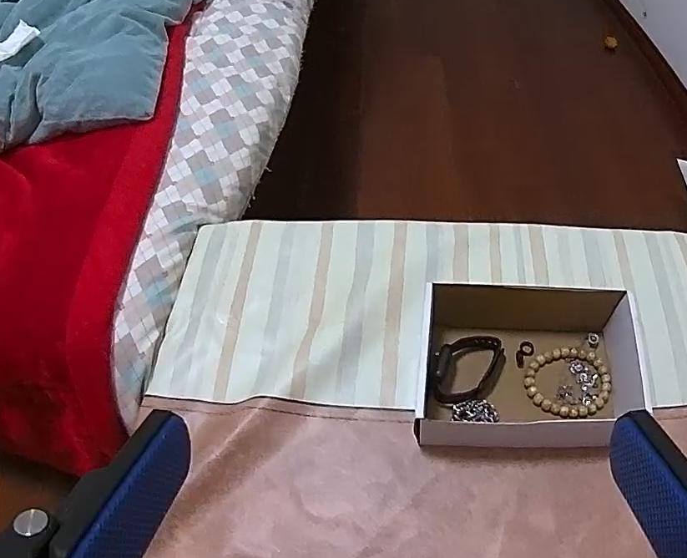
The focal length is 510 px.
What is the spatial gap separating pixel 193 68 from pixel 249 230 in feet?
1.11

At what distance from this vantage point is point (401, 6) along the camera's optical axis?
1784mm

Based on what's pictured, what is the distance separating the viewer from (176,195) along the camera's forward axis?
0.59m

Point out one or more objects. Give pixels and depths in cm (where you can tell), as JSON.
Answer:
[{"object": "cloth-covered table", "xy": [394, 550], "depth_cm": 36.7}, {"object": "silver chain", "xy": [475, 412]}, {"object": "black wristband", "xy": [465, 366], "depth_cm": 45.2}, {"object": "white cardboard box", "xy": [633, 354], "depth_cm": 36.9}, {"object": "small dark ring", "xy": [527, 349]}, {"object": "wooden bead bracelet", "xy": [567, 384]}]

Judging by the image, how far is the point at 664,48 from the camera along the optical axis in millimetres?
1322

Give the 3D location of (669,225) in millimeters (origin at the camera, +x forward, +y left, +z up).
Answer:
(1062, -789, 126)

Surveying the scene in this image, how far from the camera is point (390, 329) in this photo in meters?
0.48

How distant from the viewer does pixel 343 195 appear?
4.000 ft

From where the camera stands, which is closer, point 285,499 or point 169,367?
point 285,499

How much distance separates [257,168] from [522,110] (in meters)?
0.97

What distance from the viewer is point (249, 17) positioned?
2.746ft

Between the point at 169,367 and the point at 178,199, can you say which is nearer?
the point at 169,367

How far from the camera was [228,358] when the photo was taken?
1.595 feet

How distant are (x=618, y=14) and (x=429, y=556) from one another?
2041mm

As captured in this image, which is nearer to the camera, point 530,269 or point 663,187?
point 530,269

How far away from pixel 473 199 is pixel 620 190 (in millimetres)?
389

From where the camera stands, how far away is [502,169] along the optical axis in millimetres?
1220

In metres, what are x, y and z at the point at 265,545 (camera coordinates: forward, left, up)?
(0.379, 0.068, -0.218)
